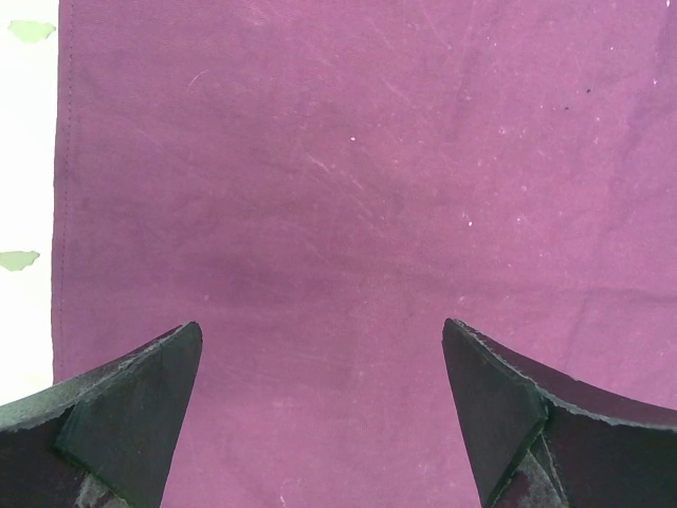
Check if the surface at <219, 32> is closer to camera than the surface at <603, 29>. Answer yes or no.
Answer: Yes.
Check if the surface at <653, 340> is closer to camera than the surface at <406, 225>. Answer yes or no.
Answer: No.
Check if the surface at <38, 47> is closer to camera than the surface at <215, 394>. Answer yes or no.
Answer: Yes.
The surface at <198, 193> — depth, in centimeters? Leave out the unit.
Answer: 20.8
